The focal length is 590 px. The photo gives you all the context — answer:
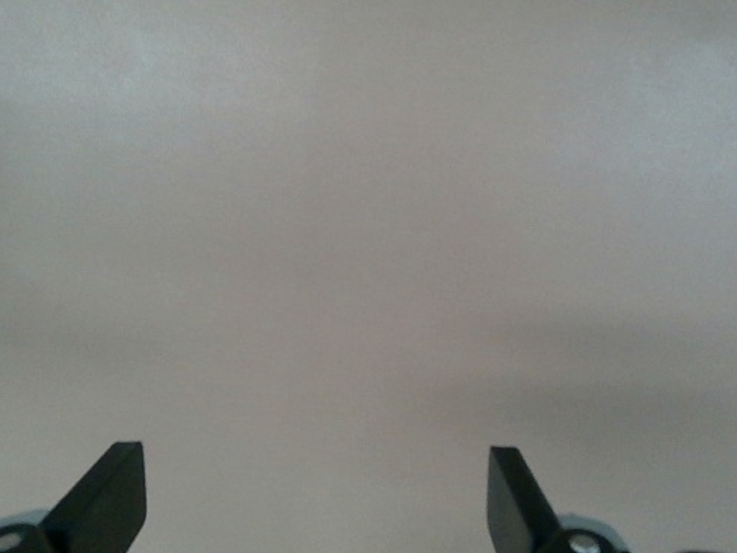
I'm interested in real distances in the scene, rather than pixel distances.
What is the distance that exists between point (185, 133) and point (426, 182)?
0.767 feet

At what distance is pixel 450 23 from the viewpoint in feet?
1.715

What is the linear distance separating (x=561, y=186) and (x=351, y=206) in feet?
0.651

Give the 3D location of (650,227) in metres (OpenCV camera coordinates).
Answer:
(0.267, -0.047, 0.553)

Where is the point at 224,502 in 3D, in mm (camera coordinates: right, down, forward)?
(-150, 234, 614)

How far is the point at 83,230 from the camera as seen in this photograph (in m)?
0.566

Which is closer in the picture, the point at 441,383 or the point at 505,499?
the point at 505,499

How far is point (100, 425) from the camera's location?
602 mm

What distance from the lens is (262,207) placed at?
0.557 metres

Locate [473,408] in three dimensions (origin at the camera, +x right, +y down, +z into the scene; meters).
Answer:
(0.104, 0.131, 0.588)

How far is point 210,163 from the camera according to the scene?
1.808 ft

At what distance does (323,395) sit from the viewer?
59.0 centimetres

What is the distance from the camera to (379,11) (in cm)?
52.2

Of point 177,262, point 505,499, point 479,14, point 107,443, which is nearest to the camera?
point 505,499

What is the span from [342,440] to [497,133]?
337 millimetres

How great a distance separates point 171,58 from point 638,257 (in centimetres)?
48.0

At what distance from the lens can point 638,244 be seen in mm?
556

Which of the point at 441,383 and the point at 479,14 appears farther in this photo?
the point at 441,383

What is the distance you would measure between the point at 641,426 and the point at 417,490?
0.231 meters

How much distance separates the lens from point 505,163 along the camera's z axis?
0.545 metres

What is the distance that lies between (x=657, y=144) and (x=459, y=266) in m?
0.215

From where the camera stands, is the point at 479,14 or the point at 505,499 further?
the point at 479,14

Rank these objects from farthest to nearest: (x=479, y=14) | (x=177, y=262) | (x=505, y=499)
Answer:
(x=177, y=262) > (x=479, y=14) > (x=505, y=499)
